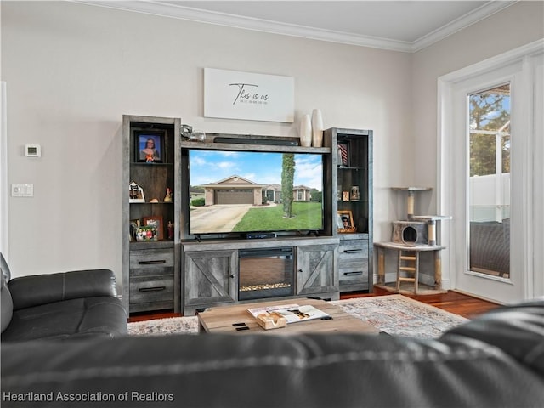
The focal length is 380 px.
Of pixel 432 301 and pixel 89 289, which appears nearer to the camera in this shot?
pixel 89 289

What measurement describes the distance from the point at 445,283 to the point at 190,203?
306 cm

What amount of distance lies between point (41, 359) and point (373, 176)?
4544mm

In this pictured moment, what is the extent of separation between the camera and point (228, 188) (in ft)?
12.7

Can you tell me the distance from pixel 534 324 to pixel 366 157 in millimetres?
4069

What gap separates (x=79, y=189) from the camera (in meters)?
3.64

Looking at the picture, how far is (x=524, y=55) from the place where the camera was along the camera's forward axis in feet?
11.7

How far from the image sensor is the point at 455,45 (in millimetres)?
4293

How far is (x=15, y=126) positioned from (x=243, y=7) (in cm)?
244

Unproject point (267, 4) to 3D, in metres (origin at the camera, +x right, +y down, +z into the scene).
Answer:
(-0.05, -1.99, 3.82)

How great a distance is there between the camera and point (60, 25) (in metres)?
3.59

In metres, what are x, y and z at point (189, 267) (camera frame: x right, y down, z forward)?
(-0.75, 0.58, 3.51)

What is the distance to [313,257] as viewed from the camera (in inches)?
155

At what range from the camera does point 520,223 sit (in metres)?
3.67

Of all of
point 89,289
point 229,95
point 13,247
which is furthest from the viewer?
point 229,95

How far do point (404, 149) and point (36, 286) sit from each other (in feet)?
13.8

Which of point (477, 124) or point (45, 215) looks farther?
point (477, 124)

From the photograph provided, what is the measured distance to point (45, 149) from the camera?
3537 millimetres

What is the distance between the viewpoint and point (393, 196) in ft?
15.9

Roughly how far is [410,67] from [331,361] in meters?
5.24

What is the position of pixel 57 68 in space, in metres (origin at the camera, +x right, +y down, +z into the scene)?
(-2.00, -1.26, 3.57)

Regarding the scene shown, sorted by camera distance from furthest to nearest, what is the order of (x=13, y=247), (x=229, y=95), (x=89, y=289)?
(x=229, y=95), (x=13, y=247), (x=89, y=289)
